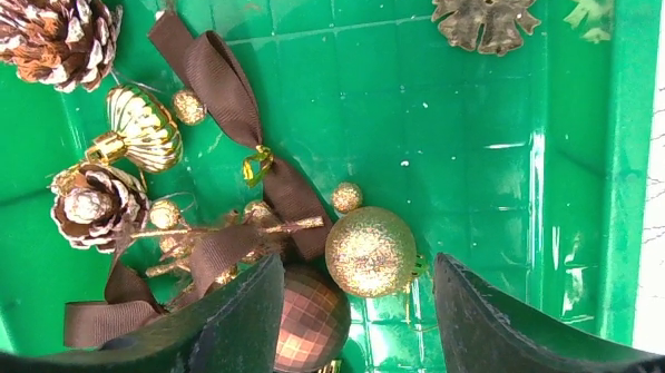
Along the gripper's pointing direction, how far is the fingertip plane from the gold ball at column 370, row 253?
1.8 centimeters.

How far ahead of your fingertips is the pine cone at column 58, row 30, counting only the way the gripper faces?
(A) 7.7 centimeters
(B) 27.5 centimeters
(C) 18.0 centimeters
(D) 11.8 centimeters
A

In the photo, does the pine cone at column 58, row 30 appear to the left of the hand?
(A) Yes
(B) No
A

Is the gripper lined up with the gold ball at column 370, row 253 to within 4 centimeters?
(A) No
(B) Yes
B

